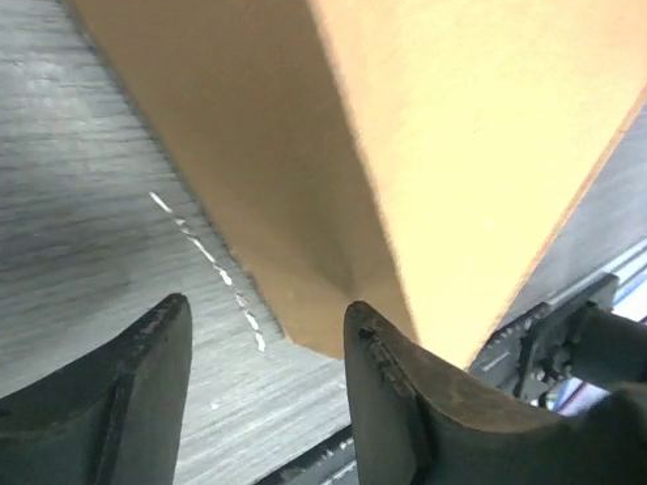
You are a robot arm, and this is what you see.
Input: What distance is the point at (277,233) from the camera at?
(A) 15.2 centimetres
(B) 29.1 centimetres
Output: A
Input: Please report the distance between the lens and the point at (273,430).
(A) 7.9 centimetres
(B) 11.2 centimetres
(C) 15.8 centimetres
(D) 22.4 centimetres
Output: D
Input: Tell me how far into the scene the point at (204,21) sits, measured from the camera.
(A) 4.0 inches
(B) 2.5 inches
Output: A
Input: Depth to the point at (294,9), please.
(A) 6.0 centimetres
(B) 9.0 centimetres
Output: B
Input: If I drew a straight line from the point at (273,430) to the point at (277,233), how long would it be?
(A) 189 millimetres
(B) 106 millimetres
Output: B
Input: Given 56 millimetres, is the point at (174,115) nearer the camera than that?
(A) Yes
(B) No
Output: B
